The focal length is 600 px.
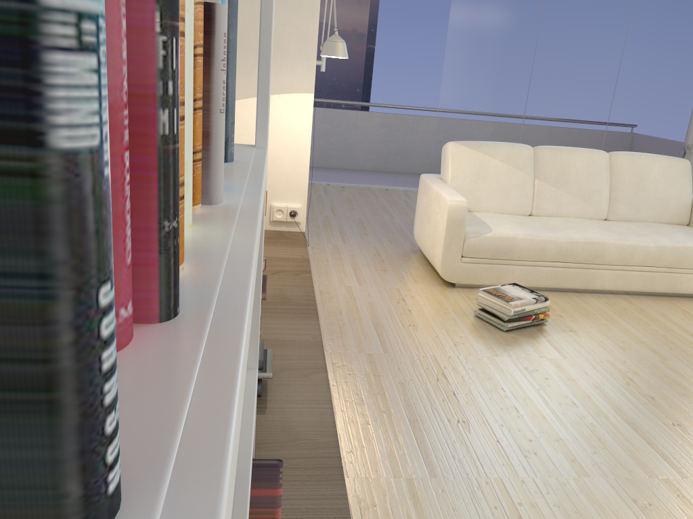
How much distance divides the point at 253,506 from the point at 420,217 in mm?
3152

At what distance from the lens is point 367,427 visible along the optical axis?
222 cm

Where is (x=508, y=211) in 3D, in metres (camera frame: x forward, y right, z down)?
(4.22, 1.14, -0.34)

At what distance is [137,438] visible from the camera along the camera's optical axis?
0.25 metres

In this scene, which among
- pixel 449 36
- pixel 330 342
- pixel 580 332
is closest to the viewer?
pixel 330 342

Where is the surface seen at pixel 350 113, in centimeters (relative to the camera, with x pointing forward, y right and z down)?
(756, 6, -184)

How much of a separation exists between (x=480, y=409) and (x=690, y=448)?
2.57 ft

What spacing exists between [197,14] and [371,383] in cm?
212

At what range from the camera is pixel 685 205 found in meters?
4.38

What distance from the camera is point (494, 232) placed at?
372 cm

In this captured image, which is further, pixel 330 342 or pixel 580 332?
pixel 580 332

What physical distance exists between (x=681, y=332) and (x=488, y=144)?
1.72 metres

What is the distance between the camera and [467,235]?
3.69m

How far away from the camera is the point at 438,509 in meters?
1.82

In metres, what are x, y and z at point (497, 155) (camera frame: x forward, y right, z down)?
(4.21, 1.06, -0.73)

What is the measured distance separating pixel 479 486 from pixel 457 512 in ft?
0.52

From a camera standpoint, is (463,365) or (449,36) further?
(449,36)

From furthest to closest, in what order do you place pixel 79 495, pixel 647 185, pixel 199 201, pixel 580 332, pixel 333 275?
pixel 647 185
pixel 333 275
pixel 580 332
pixel 199 201
pixel 79 495

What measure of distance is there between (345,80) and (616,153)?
9.24 metres

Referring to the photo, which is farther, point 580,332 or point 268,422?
point 580,332

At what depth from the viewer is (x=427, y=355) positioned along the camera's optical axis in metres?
2.84

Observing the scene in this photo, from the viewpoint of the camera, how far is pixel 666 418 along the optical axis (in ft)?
8.08

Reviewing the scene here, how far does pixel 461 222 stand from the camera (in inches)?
143
